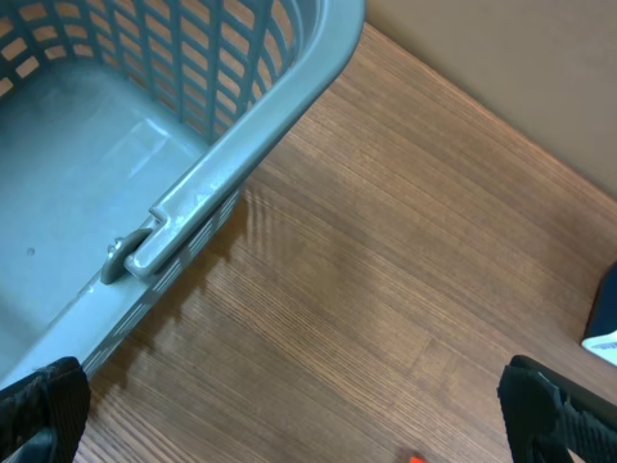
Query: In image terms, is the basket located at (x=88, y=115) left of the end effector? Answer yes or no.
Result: Yes
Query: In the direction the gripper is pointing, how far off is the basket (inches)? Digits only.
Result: 13
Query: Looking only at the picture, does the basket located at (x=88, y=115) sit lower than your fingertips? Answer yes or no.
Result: No
